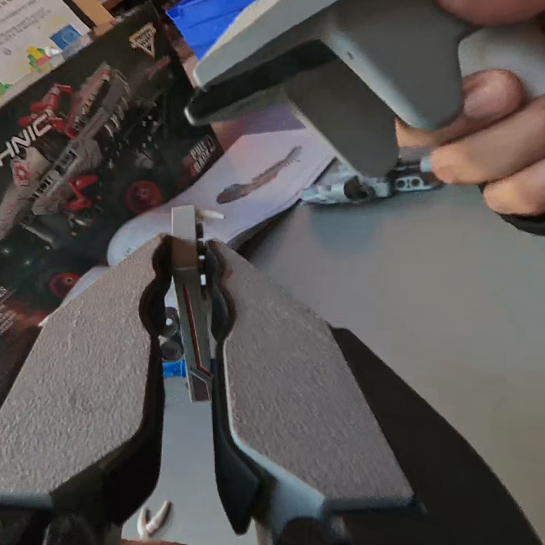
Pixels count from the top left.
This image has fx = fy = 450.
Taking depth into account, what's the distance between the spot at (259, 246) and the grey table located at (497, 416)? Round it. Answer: about 17 centimetres
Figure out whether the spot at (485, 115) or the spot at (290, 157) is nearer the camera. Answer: the spot at (485, 115)
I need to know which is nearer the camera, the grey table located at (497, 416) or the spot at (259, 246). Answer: the grey table located at (497, 416)
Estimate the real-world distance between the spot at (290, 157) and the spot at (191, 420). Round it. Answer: about 23 centimetres
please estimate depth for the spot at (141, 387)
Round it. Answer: about 8 centimetres
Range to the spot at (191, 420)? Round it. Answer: about 21 centimetres
